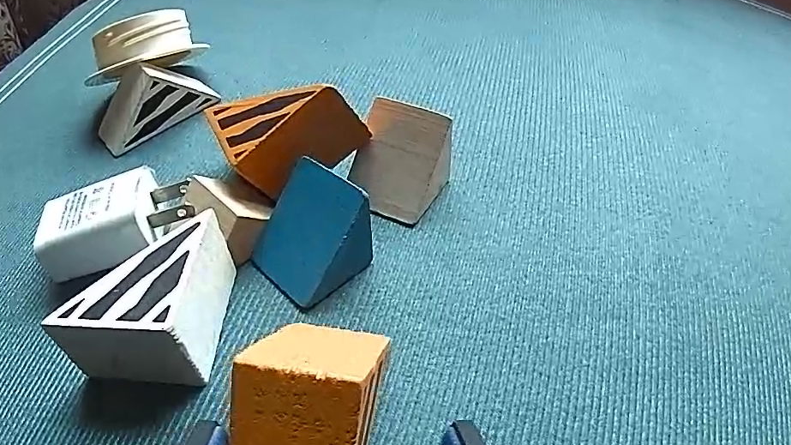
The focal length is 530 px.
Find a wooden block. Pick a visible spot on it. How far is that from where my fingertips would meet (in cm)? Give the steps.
Where the fingertips would meet: at (343, 440), depth ≈ 12.9 cm
Wooden block: at (404, 162), depth ≈ 17.2 cm
Ahead = object depth − fingertip depth = 17.2 − 12.9 = 4.3 cm
Right of the fingertips ≈ 2.1 cm
Down from the fingertips ≈ -8.1 cm
Straight-line distance = √(ahead² + right² + down²) = √(4.3² + 2.1² + (-8.1)²) = 9.4 cm
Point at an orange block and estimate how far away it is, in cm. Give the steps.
Location: (266, 131)
Edge pixels: (229, 161), (341, 96)
Span in the image = √((341 − 229)² + (161 − 96)²) = 129 px
True span ≈ 4.1 cm
Depth = focal length × true span ÷ span in the image = 530 × 4.1 ÷ 129 = 16.8 cm
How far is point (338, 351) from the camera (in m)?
0.12
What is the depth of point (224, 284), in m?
0.16
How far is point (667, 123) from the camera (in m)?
0.20
